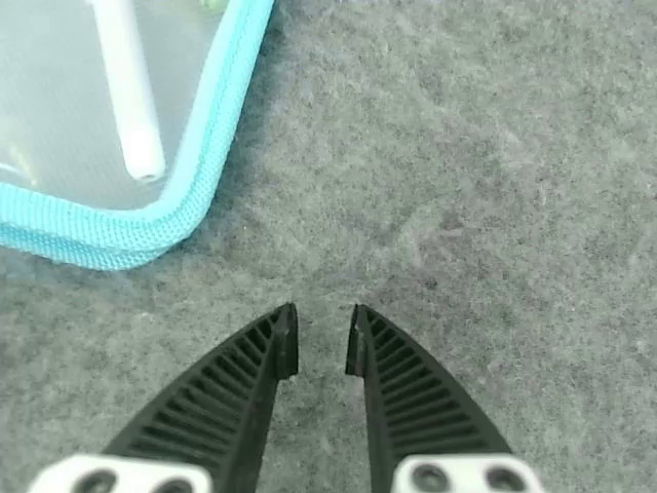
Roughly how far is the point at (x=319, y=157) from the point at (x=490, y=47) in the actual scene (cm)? About 9 centimeters, straight-line.
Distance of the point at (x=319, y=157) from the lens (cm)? Estimated at 17 centimeters.
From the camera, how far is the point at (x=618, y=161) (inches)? Depth: 8 inches.
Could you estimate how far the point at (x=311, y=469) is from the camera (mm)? 141 millimeters, roughly.
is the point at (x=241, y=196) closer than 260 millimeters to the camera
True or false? True.
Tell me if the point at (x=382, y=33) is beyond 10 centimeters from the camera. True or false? True.
